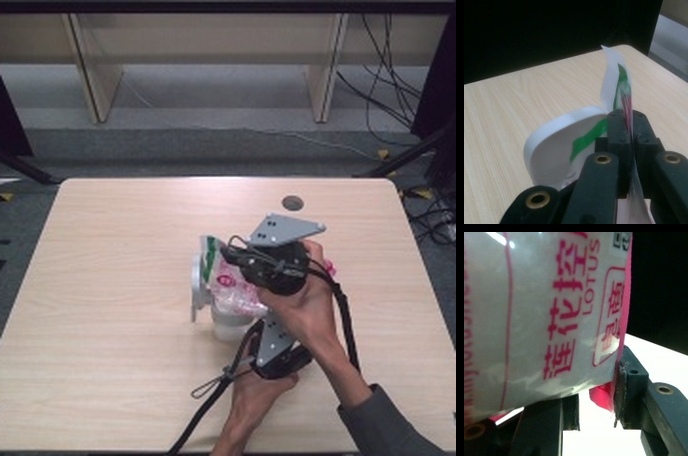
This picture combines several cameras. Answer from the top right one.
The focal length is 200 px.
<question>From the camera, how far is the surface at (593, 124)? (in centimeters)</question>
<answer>About 14.2 centimeters.</answer>
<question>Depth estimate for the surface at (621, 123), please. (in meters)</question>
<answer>About 0.098 meters.</answer>
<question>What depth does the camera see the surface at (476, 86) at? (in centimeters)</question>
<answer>About 46.4 centimeters.</answer>
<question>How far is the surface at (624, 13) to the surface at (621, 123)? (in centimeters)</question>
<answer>About 116.4 centimeters.</answer>
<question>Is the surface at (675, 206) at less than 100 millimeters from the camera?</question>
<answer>Yes.</answer>
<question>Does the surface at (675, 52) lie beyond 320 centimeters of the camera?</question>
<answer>No.</answer>
